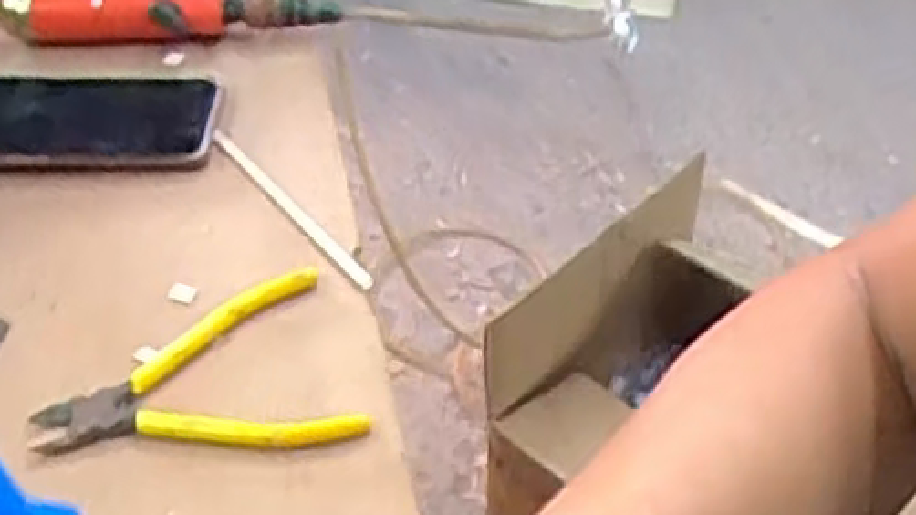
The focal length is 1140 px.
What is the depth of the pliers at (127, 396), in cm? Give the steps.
Edges: (28, 446), (372, 421)
True size across the view ≈ 16.3 cm
Size in the image = √((372 - 28)² + (446 - 421)²) = 345 px
Depth = focal length · true size / size in the image = 1140 · 16.3 / 345 = 53.9 cm
